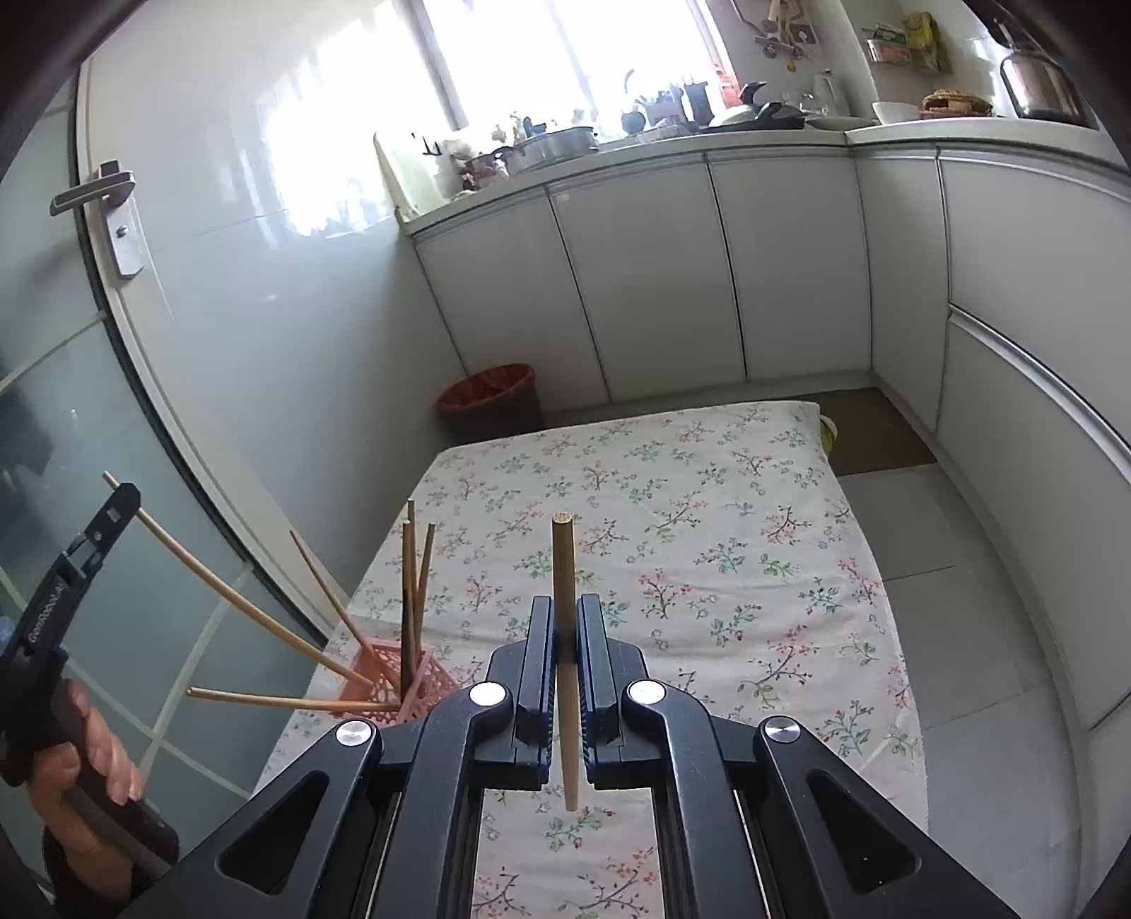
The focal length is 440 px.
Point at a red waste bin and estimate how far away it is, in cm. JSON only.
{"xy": [493, 404], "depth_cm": 96.7}
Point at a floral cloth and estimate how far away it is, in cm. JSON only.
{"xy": [724, 553], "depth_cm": 41.7}
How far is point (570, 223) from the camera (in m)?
0.924
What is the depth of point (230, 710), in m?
0.352
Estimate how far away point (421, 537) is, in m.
0.585
